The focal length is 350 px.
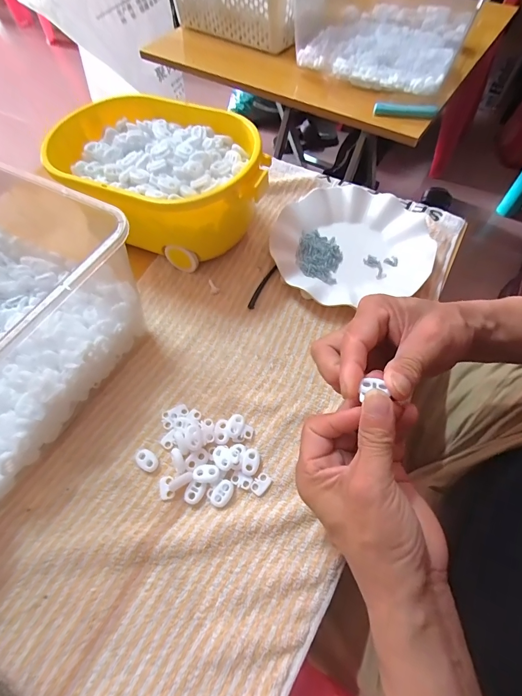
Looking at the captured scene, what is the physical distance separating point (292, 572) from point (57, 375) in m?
0.245

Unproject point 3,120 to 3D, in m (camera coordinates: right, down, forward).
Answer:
(-1.097, -0.968, 1.474)

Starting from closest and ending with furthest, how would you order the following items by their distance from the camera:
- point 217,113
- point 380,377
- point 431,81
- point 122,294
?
point 380,377
point 122,294
point 217,113
point 431,81

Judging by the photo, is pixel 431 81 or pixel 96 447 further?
pixel 431 81

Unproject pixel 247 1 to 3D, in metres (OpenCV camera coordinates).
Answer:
(-0.025, -0.636, 0.636)

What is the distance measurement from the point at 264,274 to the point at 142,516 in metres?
0.278

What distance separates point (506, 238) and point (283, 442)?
122.2 centimetres

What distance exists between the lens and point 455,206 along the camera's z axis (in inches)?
48.82

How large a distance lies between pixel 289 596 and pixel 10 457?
238 millimetres

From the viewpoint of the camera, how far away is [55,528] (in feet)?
0.939

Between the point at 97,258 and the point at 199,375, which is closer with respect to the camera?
the point at 97,258

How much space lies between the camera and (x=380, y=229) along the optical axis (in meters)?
0.433

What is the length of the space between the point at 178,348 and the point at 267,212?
0.745 ft

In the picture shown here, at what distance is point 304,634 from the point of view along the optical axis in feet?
0.814

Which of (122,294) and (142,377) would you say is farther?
(142,377)

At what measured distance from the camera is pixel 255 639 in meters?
0.245

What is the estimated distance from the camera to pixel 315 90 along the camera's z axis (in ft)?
2.103

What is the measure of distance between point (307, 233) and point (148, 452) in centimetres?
31.0

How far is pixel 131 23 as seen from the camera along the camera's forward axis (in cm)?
100.4

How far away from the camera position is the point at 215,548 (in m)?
0.275

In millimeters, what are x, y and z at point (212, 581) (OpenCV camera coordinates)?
(-37, 179, 265)

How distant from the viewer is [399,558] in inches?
7.55

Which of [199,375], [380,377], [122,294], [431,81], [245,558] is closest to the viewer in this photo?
[380,377]
